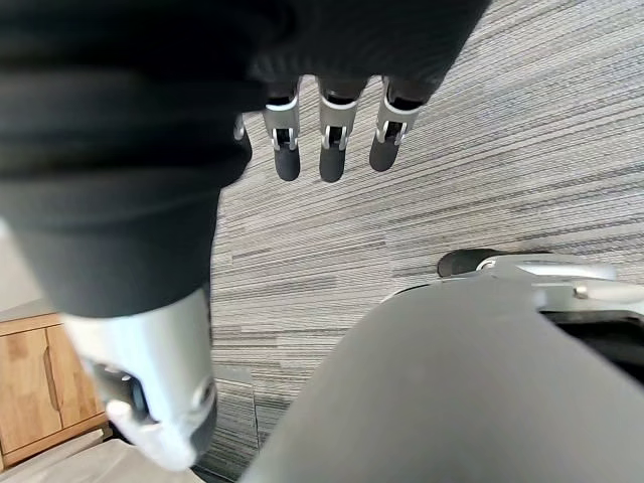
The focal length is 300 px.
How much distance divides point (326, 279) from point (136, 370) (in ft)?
2.104

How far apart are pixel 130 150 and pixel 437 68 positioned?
0.065 meters

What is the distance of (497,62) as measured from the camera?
518mm

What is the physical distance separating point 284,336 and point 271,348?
0.058 meters

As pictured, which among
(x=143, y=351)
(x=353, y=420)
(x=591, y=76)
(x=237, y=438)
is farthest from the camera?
(x=237, y=438)

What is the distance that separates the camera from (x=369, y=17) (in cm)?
5.1

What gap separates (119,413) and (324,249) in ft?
2.082

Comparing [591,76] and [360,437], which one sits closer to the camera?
[360,437]

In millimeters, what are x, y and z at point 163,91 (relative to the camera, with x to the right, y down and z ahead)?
(-22, -24, 44)

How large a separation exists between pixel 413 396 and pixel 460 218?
1.778ft

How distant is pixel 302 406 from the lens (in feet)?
0.323

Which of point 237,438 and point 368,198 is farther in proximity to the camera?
point 237,438

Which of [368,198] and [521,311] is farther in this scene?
[368,198]

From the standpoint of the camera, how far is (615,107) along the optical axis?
445mm

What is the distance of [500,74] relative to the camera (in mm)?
516

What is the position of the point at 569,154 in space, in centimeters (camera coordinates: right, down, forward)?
(40.5, -15.6, 47.8)

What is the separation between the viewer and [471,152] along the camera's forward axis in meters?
0.544

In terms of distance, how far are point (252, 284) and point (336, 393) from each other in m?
0.768

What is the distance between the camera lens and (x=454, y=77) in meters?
0.551

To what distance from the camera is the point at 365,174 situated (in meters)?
0.638

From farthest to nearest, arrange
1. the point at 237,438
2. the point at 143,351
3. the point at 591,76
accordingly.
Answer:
1. the point at 237,438
2. the point at 591,76
3. the point at 143,351

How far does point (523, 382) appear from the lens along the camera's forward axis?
79 millimetres

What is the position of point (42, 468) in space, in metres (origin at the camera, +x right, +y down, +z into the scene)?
(-0.748, 0.595, 0.815)
